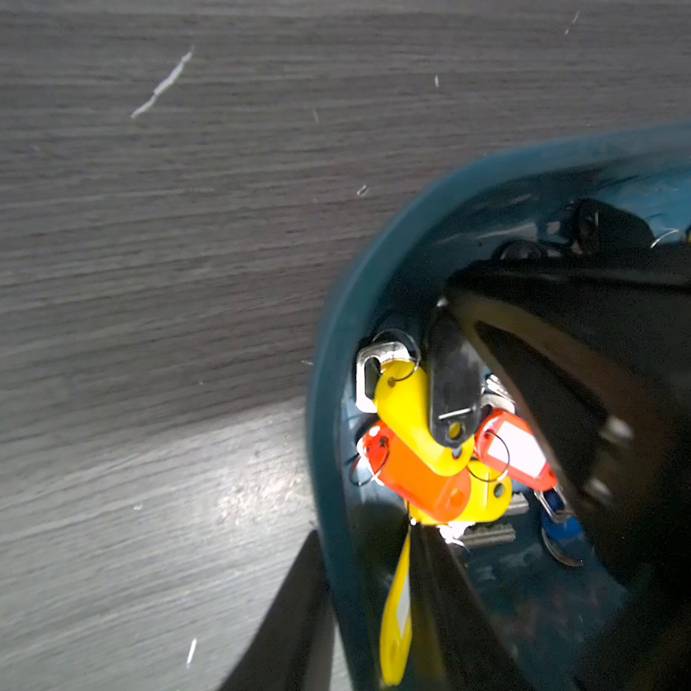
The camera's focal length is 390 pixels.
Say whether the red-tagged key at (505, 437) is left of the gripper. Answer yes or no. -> No
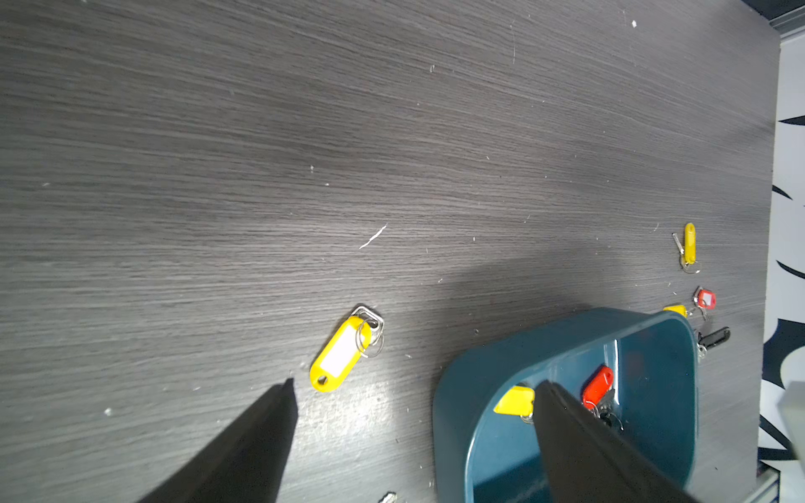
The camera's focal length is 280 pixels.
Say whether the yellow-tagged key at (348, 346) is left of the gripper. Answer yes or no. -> Yes
